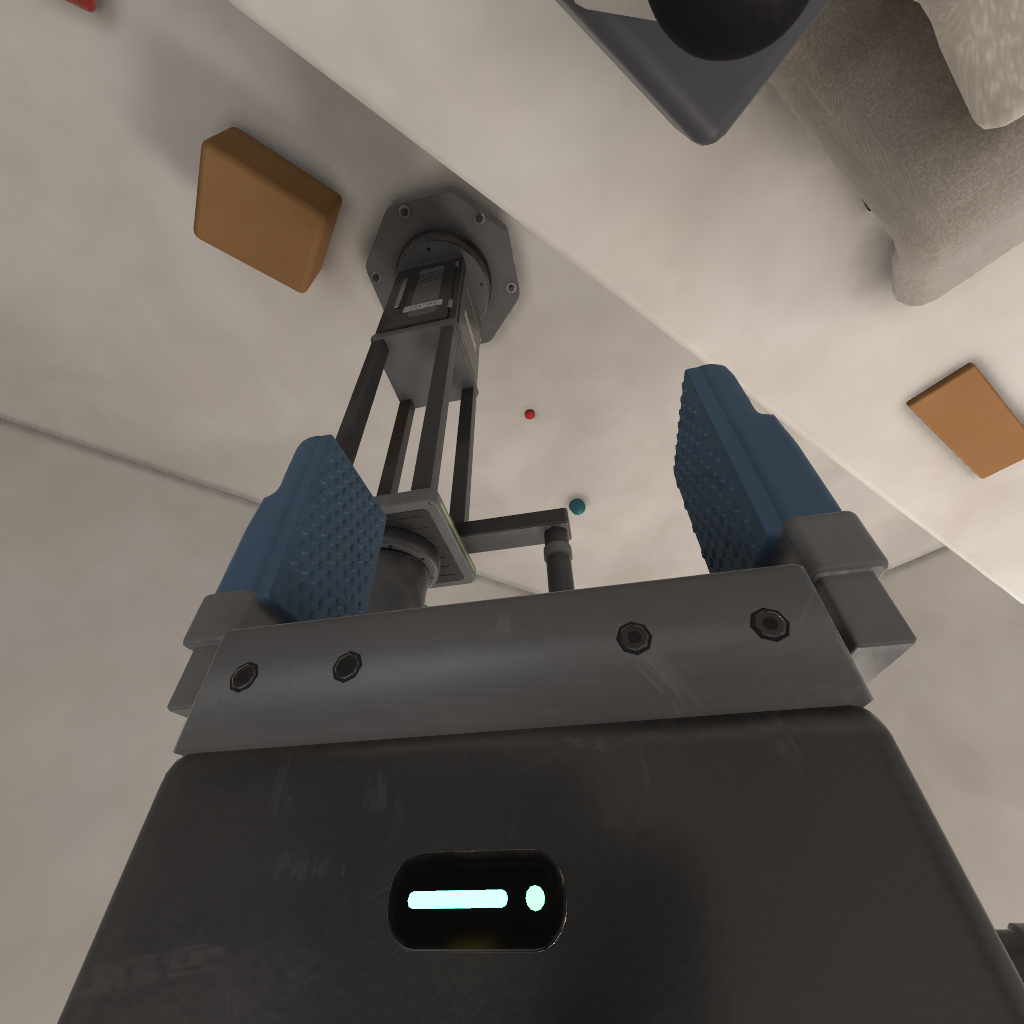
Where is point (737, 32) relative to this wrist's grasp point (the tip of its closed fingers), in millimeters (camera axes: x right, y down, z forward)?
(45, -78, -43)

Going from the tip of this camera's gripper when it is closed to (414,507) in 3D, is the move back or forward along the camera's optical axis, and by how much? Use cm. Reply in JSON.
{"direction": "forward", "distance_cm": 38.3}

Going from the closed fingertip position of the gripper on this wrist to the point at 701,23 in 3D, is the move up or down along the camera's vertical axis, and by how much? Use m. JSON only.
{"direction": "up", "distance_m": 0.081}

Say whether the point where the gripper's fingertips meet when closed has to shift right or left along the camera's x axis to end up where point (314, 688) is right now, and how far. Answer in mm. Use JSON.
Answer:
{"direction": "left", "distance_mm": 30}

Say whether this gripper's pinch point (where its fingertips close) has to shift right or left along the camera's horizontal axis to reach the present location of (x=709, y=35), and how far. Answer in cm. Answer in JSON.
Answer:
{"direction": "right", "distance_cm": 4.0}

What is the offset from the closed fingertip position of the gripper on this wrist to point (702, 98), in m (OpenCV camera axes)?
(0.124, -0.251, 0.155)

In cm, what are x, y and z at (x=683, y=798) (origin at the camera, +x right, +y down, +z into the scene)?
(1.9, 3.1, 4.8)

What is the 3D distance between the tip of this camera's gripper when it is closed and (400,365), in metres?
0.818

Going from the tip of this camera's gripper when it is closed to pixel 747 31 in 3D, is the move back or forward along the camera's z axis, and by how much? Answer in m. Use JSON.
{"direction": "back", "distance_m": 0.044}

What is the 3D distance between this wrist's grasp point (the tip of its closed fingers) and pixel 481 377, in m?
1.354

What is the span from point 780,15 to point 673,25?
0.020 meters

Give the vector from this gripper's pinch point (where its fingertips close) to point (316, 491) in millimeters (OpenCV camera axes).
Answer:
(-50, 12, -19)

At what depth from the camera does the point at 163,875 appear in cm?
5.4

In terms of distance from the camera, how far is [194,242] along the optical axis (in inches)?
43.59

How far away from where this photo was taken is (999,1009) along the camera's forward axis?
35mm

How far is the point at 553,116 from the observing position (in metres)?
0.395

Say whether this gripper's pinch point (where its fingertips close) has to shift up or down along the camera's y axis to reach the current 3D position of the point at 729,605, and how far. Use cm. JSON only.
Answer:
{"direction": "down", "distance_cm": 3.0}

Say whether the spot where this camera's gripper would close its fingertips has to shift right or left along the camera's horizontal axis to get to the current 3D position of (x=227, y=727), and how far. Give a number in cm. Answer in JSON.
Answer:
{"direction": "left", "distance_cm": 4.2}
